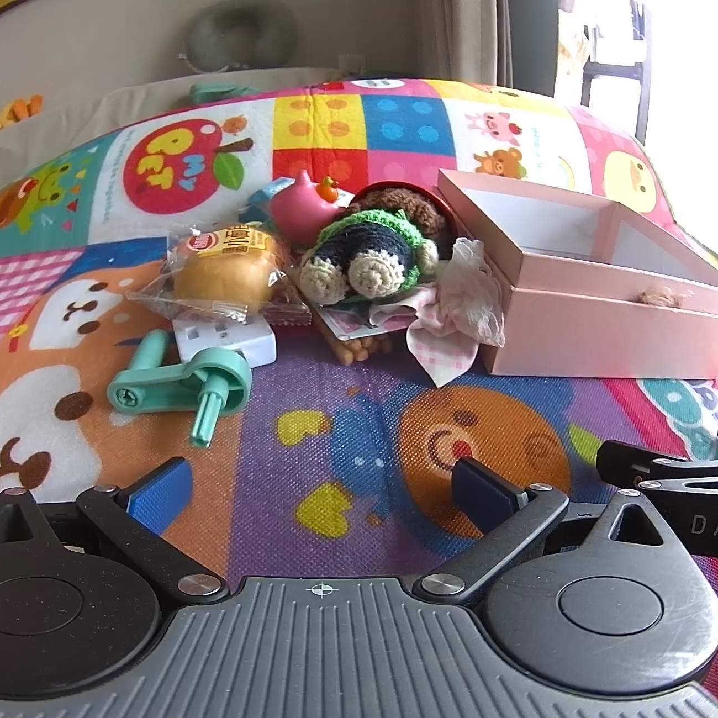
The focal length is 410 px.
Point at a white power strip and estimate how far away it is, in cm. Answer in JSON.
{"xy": [231, 337], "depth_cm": 20.2}
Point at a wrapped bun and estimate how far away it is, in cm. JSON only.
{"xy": [225, 268], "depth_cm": 19.6}
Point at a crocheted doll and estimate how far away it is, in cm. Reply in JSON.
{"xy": [364, 259], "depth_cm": 17.6}
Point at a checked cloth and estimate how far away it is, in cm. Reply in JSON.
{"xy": [450, 333], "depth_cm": 19.9}
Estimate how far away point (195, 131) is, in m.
0.394
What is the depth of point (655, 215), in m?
0.423
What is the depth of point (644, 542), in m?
0.067
